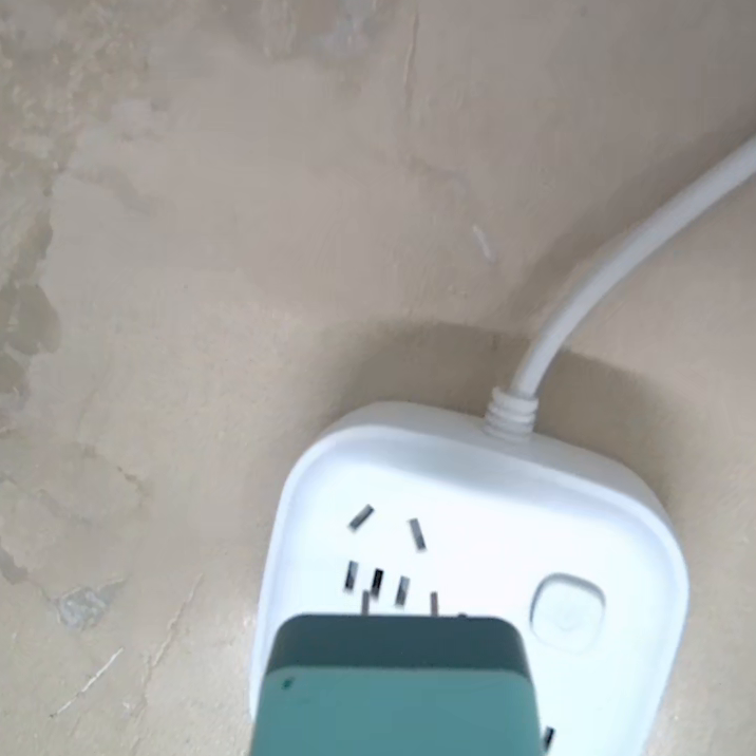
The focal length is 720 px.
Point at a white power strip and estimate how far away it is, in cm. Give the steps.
Pixel: (428, 516)
Opposite edges: (274, 534), (673, 661)
Size in pixels = sqrt((673 - 274)**2 + (661 - 534)**2) = 419 px
Real size ~ 9.6 cm
Distance from the camera = focal length * real size / size in pixels = 720 * 9.6 / 419 = 16.5 cm
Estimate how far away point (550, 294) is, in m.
0.175
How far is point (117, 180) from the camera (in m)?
0.188
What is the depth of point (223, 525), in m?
0.208
